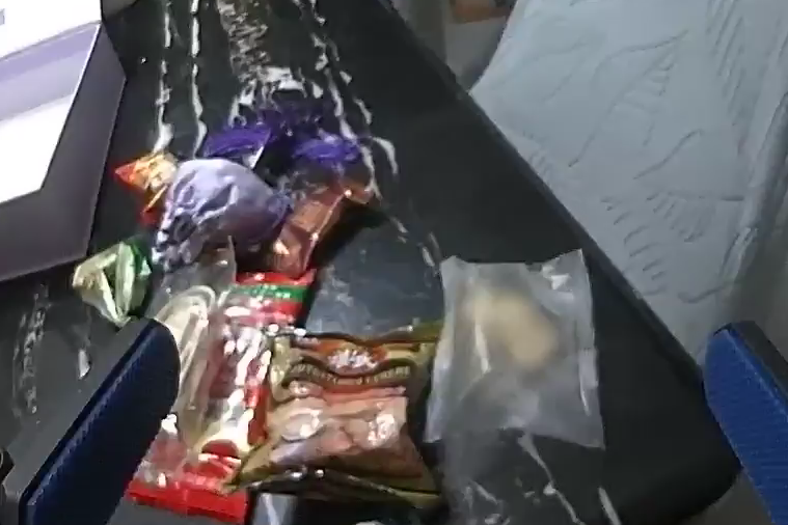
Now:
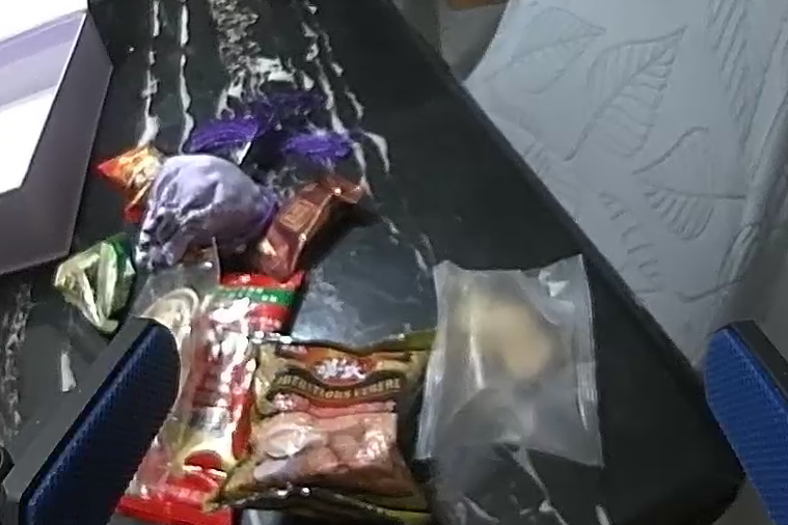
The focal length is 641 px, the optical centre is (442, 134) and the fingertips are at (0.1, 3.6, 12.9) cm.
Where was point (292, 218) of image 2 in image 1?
[304, 219]
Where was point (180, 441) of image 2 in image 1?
[197, 430]
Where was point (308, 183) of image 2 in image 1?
[319, 186]
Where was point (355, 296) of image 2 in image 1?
[365, 292]
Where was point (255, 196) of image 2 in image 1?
[269, 199]
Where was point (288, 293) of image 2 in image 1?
[300, 289]
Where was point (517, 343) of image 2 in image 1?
[522, 333]
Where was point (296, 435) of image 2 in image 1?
[310, 419]
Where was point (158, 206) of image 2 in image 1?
[175, 208]
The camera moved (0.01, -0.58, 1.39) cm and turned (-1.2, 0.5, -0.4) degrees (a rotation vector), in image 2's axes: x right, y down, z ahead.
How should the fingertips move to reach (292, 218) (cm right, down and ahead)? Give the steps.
Match in image 1: (304, 219)
Lens distortion: too large to triangulate
Depth ≈ 32.8 cm
Right of the camera ≈ -7.9 cm
Down from the camera ≈ 4.4 cm
From the fingertips = (right, down, depth) − fingertips = (-7.9, 4.4, 32.8) − (0.1, 3.6, 12.9) = (-8.0, 0.8, 19.9) cm
Would the fingertips close on that exact spot? no
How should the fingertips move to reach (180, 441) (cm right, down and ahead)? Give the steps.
Match in image 1: (197, 430)
Lens distortion: too large to triangulate
Depth ≈ 23.3 cm
Right of the camera ≈ -11.1 cm
Down from the camera ≈ 13.0 cm
From the fingertips = (right, down, depth) − fingertips = (-11.1, 13.0, 23.3) − (0.1, 3.6, 12.9) = (-11.2, 9.4, 10.4) cm
Would the fingertips close on that exact spot? no
